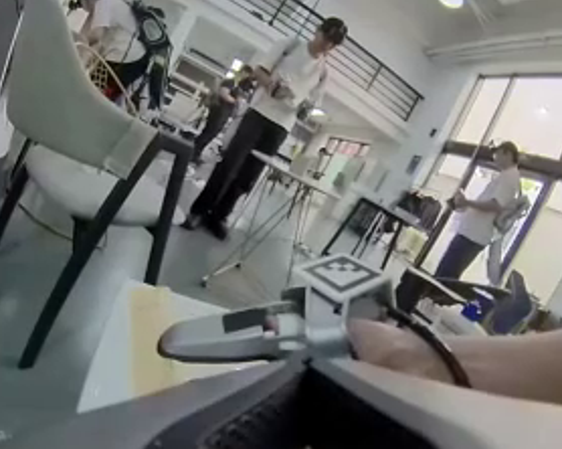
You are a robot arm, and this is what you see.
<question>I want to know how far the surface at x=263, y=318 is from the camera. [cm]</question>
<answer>Roughly 23 cm from the viewpoint.</answer>
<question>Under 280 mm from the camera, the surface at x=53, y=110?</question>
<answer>no</answer>
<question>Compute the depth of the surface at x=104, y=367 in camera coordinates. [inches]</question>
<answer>Roughly 9 in.</answer>
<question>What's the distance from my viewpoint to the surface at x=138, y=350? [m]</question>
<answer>The depth is 0.28 m.</answer>
